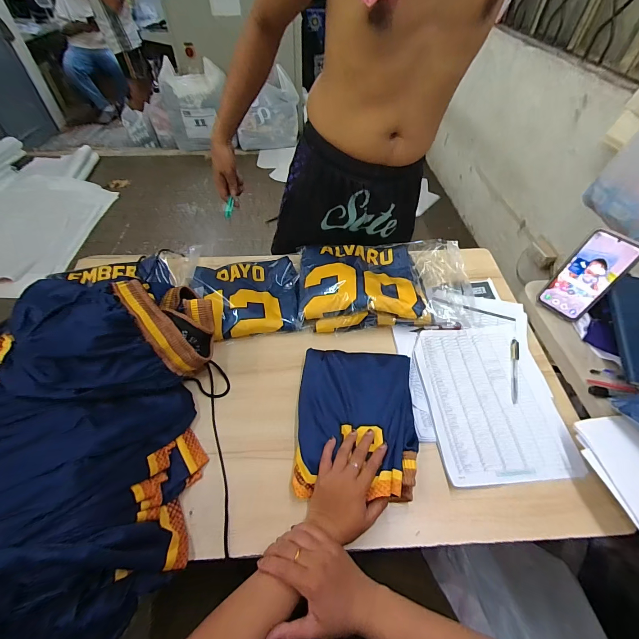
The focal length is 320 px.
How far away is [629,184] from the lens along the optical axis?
0.642m

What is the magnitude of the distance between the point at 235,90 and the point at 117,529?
78.4 centimetres

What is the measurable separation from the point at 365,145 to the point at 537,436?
1.992 feet

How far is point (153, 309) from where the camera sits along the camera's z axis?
548 mm

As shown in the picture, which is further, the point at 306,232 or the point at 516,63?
the point at 516,63

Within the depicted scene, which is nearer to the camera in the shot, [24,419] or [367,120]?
[24,419]

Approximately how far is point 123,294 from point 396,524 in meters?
0.567

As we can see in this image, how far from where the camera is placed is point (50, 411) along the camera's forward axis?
1.466 ft

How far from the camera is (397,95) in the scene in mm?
572

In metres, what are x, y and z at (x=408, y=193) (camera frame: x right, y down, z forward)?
(0.210, -0.299, 0.766)

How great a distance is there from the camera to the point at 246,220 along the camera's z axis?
205.5 centimetres

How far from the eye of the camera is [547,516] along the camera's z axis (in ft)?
1.578

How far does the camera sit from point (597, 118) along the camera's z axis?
45.79 inches

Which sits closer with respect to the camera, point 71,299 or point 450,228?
point 71,299

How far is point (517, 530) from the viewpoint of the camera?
0.471 meters

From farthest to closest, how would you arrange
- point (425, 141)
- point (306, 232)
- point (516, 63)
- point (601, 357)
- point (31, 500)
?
1. point (516, 63)
2. point (306, 232)
3. point (425, 141)
4. point (601, 357)
5. point (31, 500)

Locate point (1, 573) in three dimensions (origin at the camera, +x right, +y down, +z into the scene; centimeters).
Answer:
(-31.9, 25.4, 31.8)

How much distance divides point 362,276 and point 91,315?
48.1cm

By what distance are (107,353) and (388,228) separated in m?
0.640

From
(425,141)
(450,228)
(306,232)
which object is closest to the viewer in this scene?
(425,141)

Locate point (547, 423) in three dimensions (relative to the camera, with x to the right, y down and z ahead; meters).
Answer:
(0.386, 0.175, 0.551)

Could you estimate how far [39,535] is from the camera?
1.120ft

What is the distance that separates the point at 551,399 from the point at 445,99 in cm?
58.2
